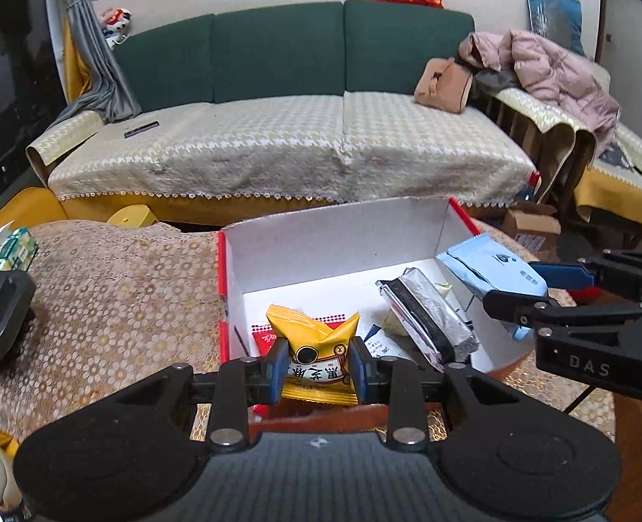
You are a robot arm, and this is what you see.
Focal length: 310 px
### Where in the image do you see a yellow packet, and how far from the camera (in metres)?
(315, 347), 0.149 m

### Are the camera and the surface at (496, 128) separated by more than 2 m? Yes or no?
No

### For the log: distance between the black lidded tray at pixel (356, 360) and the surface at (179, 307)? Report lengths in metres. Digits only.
No black lidded tray visible

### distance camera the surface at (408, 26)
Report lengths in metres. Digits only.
1.075

